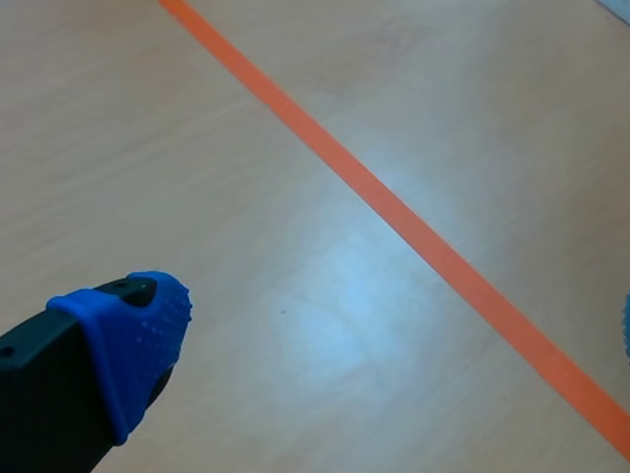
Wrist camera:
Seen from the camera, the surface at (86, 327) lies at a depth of 3.3 inches.
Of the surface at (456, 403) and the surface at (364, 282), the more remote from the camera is the surface at (364, 282).
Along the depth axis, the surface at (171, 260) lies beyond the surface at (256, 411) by 2.3 inches.
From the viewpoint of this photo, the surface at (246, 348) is 12.4 inches away.
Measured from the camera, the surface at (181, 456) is 11.2 inches away.
